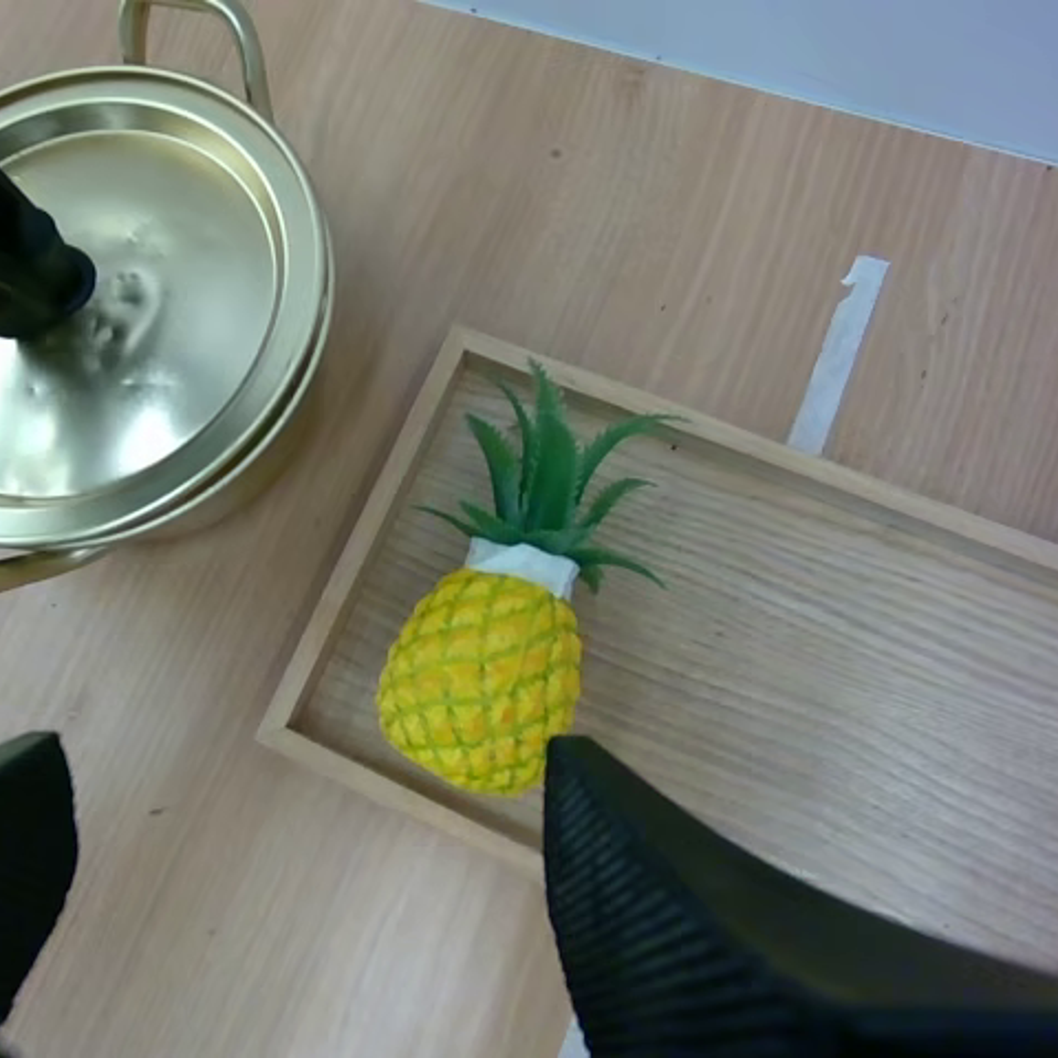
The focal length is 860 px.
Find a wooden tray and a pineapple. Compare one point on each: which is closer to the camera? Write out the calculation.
Wooden tray: at (862, 677), depth ≈ 27.3 cm
Pineapple: at (479, 684), depth ≈ 23.1 cm
Compare the depths: 23.1 < 27.3
Closer: pineapple
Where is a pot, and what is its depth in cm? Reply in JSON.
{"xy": [78, 441], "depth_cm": 26.0}
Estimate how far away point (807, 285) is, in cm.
31.6
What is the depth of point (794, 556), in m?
0.284
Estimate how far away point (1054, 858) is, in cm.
25.3
